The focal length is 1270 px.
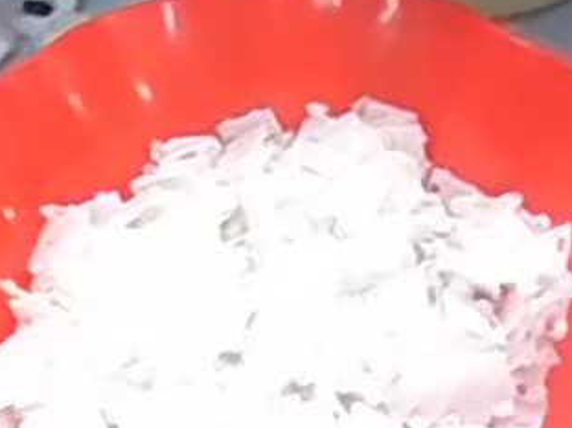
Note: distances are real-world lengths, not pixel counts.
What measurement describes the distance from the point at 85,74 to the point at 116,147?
2.4cm

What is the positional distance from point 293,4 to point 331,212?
66 mm

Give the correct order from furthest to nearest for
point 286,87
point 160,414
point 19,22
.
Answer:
point 19,22 → point 286,87 → point 160,414

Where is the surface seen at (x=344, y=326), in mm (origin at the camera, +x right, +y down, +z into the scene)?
(18, 34, 383)

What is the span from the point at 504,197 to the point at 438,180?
0.079 ft

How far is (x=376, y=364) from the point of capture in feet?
1.242

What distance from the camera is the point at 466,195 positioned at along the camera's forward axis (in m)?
0.396

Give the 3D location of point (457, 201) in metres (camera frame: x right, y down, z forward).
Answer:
(0.054, -0.004, 0.397)

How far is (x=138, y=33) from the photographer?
39.7 centimetres

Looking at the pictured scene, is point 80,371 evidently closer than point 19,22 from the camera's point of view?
Yes

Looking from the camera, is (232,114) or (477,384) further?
(232,114)

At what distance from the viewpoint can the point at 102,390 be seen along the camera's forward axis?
1.214 ft

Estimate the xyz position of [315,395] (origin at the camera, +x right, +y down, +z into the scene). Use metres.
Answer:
(0.009, 0.054, 0.378)

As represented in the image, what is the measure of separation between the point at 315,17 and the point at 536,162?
0.082 meters

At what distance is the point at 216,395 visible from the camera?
0.375 m

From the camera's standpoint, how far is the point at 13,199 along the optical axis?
391mm

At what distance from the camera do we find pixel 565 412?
365mm

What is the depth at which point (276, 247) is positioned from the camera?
389 mm

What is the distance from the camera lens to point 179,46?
15.78 inches

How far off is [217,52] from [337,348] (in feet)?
0.325

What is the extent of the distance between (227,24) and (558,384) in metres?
0.150

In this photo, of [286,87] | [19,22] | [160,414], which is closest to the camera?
[160,414]

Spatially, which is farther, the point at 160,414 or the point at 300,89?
the point at 300,89
